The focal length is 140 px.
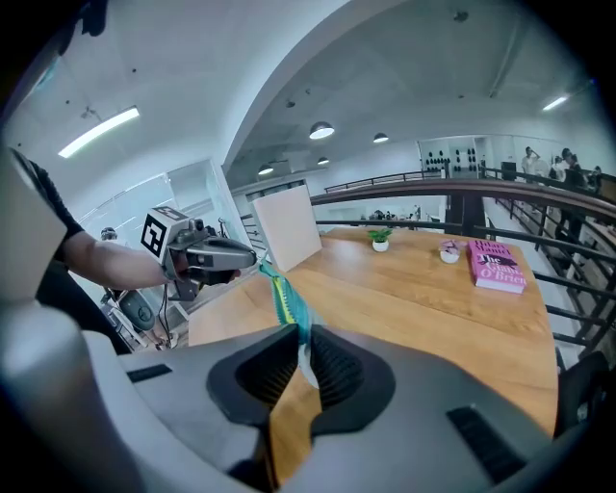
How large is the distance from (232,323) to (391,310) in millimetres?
464

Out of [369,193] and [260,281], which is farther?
[369,193]

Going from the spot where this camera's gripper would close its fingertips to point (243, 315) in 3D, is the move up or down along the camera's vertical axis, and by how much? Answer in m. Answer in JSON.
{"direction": "down", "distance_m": 0.153}

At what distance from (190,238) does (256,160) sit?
5.885 m

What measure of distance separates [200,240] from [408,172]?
680.2 centimetres

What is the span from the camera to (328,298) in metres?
0.416

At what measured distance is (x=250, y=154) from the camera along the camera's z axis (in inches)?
174.29

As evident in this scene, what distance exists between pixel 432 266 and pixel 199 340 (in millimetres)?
788

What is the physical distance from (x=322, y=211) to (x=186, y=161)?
6.080 metres

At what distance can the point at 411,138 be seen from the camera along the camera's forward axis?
398.2cm

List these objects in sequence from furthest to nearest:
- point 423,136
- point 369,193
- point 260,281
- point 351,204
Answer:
1. point 351,204
2. point 423,136
3. point 369,193
4. point 260,281

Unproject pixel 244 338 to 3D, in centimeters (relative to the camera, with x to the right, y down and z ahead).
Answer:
(-3.8, 5.2, 7.7)

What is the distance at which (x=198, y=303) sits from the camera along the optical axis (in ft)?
7.038

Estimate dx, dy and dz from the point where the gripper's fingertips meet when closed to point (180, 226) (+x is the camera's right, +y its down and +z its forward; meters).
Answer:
(-0.201, -0.096, 0.084)

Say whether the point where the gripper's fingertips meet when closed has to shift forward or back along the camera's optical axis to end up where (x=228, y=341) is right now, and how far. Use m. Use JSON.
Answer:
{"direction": "back", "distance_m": 0.035}

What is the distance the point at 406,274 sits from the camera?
1.303 feet

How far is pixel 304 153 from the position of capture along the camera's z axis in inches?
197.06

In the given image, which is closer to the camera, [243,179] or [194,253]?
[194,253]

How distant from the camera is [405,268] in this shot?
42.6 cm

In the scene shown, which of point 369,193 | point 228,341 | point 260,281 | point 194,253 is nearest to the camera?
point 228,341

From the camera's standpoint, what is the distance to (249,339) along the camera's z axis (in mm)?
77

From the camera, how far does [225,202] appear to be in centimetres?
254.6

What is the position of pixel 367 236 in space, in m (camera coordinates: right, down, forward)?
(0.306, -0.085, 0.718)

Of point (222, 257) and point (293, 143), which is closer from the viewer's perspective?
point (222, 257)

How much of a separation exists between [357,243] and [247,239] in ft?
9.160

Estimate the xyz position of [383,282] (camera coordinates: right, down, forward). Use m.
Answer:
(0.226, 0.089, 0.402)

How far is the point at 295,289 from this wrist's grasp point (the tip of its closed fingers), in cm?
39.7
